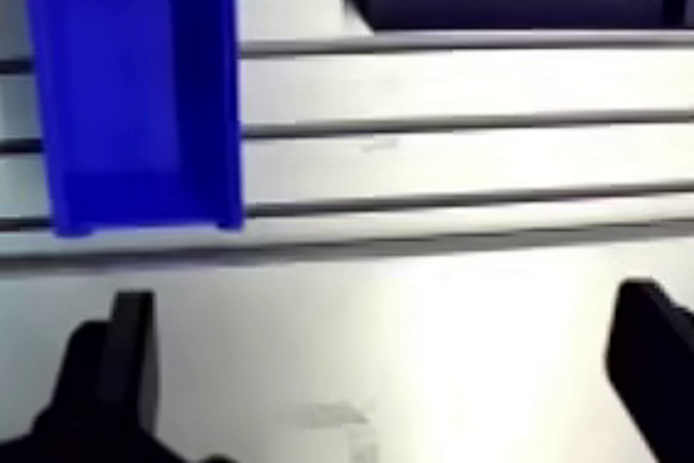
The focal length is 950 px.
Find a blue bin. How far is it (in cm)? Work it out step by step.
Position in the image: (126, 1)
Edge pixels: (39, 92), (235, 83)
Apparent size = sqrt((235 - 39)^2 + (92 - 83)^2) = 196 px
Real size: about 10.0 cm
Distance = focal length * real size / apparent size = 950 * 10.0 / 196 = 48.5 cm
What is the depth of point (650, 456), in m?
0.647
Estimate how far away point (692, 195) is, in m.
0.577
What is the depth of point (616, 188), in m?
0.576
